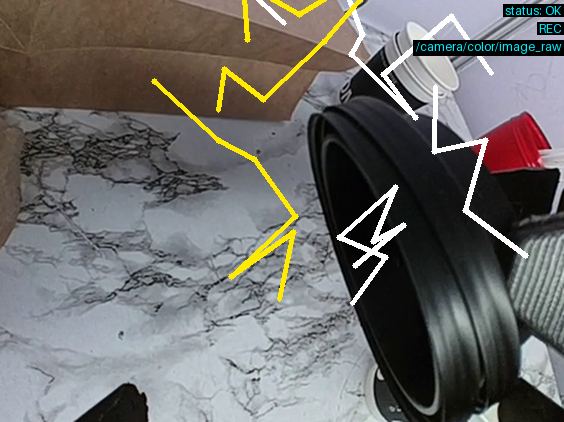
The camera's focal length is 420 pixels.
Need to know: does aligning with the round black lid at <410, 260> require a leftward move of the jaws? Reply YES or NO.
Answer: NO
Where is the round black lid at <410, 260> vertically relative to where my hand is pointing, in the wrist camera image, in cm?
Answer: up 4.9 cm
